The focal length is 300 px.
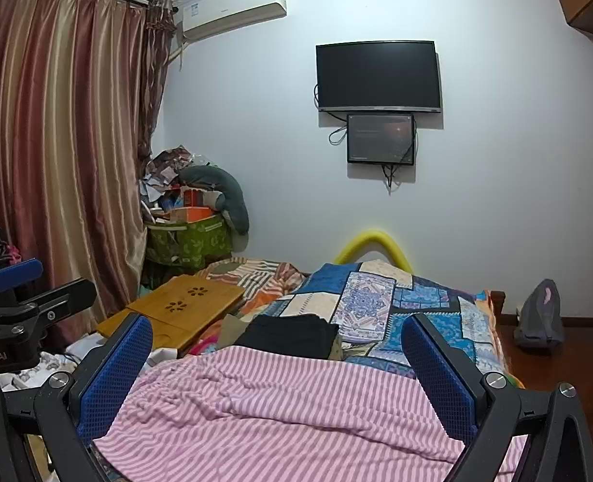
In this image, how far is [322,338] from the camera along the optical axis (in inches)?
27.60

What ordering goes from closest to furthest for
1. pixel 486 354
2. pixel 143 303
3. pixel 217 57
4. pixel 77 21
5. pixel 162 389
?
pixel 162 389 < pixel 486 354 < pixel 143 303 < pixel 77 21 < pixel 217 57

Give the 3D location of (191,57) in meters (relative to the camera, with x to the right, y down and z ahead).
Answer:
(-0.800, -1.450, 1.924)

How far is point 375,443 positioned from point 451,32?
1935 millimetres

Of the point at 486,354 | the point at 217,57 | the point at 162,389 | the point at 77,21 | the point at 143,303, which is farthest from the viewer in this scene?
the point at 217,57

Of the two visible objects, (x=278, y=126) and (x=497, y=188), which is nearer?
(x=497, y=188)

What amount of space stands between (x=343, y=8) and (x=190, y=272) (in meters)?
1.99

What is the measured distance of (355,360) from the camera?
0.61 meters

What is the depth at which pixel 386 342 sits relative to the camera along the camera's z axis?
2.429ft

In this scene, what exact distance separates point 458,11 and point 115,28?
2.29 m

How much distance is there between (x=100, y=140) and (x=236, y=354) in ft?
5.53

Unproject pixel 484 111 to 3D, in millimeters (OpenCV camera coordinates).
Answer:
(1084, -720, 1340)

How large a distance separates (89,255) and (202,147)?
1131mm

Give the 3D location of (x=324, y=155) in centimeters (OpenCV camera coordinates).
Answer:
(17.4, -52.2, 177.3)

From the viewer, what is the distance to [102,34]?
4.447 ft

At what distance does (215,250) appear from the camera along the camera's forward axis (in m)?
1.94

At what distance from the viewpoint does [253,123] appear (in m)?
1.89

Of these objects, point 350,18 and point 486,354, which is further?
point 350,18

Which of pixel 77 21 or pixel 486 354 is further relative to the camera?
pixel 77 21

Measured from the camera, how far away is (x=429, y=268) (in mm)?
1706

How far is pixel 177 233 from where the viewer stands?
5.775 feet

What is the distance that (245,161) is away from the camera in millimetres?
1978

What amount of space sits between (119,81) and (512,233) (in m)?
2.73
